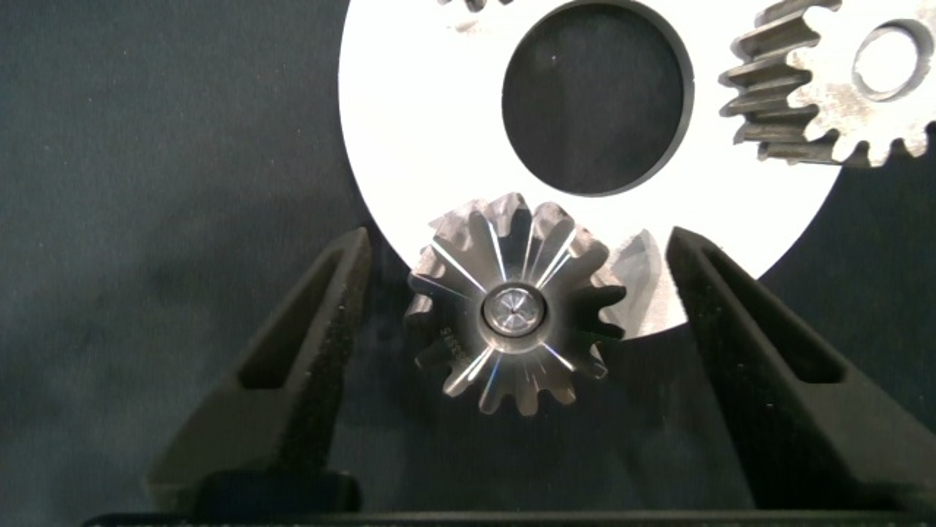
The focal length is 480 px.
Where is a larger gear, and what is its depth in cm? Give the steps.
Position in the image: (511, 316)
Edge pixels: (509, 394), (523, 199)
Size in the image = √((523 - 509)² + (394 - 199)²) = 196 px
Physical size ≈ 4.5 cm
Distance = focal length · physical size / size in the image = 480 · 4.5 / 196 = 11.0 cm
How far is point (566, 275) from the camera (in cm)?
10.5
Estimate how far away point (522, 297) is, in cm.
10.6
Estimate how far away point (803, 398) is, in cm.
7.5
